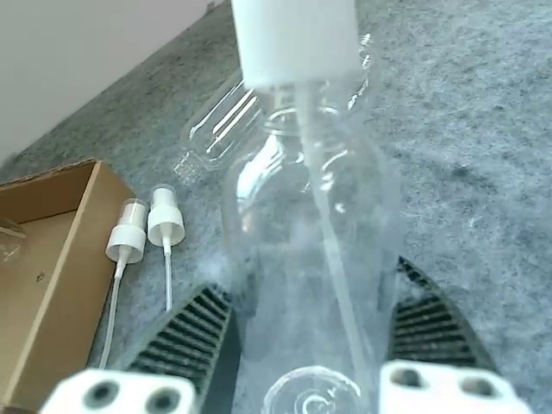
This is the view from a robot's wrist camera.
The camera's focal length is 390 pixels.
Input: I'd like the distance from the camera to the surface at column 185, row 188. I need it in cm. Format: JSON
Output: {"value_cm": 28.3}
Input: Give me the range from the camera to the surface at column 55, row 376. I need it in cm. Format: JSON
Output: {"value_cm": 20.2}
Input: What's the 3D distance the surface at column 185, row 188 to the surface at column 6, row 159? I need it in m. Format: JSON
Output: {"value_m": 0.246}
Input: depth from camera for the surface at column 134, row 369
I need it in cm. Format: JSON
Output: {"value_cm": 7.9}
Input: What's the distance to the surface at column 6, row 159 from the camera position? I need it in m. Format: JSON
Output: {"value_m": 0.403}
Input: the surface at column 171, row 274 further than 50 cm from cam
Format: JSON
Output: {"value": false}
